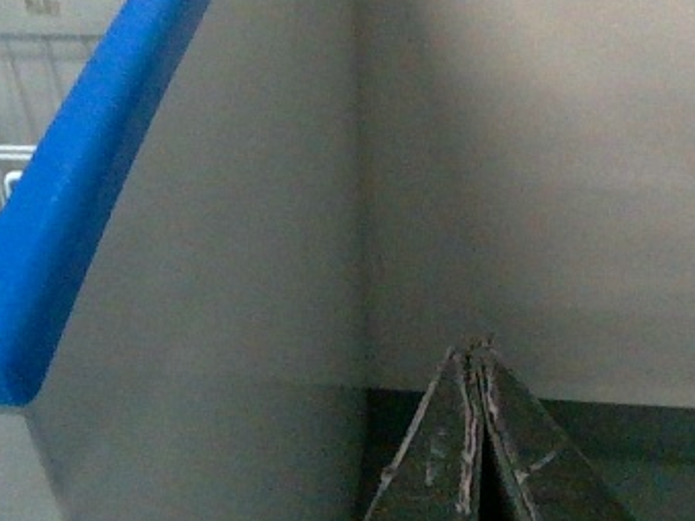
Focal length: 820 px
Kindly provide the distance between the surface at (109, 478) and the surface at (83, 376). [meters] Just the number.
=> 0.048
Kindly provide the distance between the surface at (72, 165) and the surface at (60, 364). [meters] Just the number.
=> 0.062
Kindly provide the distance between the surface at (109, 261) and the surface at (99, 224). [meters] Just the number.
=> 0.016
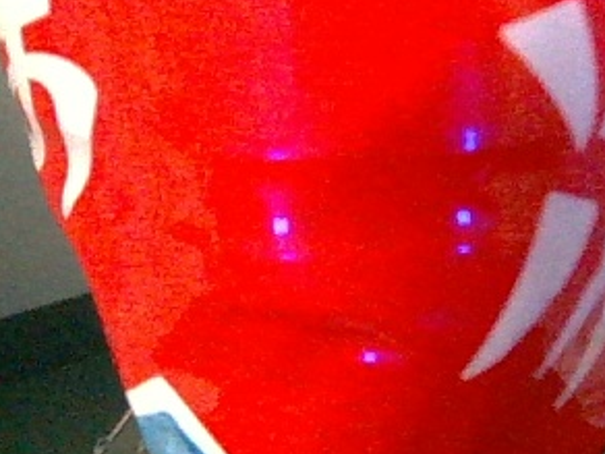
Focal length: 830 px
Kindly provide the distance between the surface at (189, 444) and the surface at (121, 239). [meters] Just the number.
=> 0.017
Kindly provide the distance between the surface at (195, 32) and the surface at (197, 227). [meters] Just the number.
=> 0.014
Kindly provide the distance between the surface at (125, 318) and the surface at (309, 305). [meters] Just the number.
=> 0.016
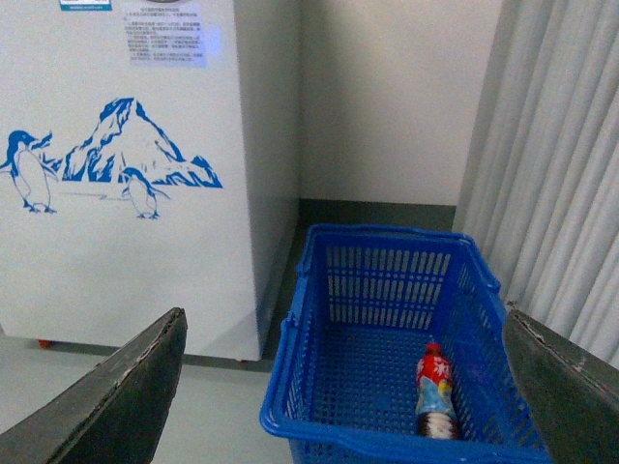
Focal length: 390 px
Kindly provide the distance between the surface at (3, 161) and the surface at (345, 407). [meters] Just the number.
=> 0.668
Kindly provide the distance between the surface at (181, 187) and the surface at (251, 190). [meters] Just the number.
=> 0.100
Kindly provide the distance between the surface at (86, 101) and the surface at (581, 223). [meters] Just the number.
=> 0.694
